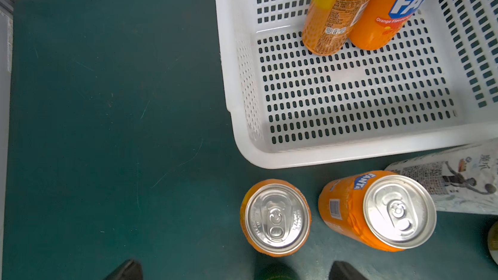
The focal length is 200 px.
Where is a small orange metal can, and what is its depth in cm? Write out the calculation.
Location: (275, 212)
Edge pixels: (240, 218), (310, 218)
Apparent size = 310 - 240 = 70 px
True size ≈ 5.9 cm
Distance = focal length × true size / apparent size = 200 × 5.9 / 70 = 16.9 cm
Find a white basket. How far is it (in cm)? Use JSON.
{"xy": [435, 91], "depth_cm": 27.7}
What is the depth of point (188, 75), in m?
0.335
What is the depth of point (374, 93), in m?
0.292
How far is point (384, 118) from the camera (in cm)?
28.0
